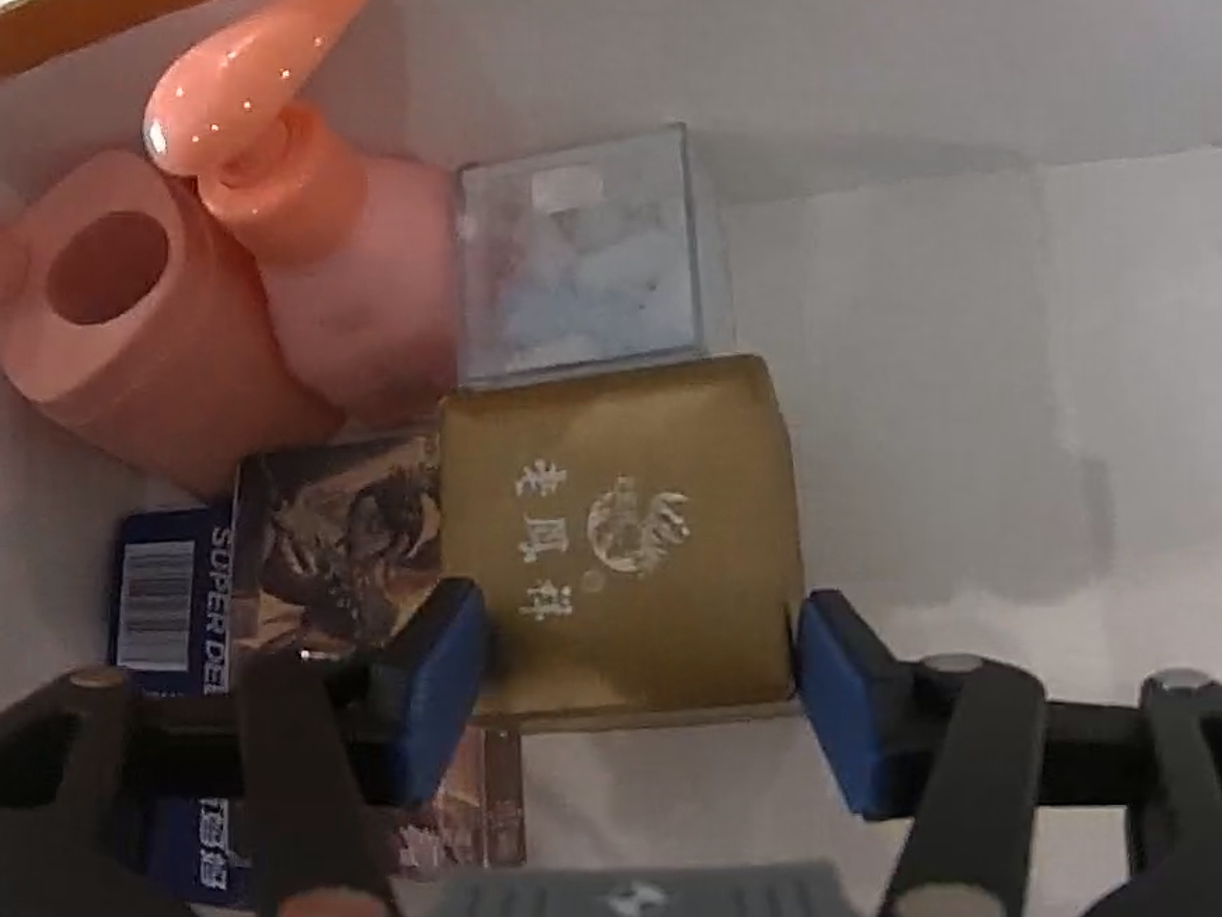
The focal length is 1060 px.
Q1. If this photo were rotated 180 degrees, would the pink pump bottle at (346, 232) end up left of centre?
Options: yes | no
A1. no

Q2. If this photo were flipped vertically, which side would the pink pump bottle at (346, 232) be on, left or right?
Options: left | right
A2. left

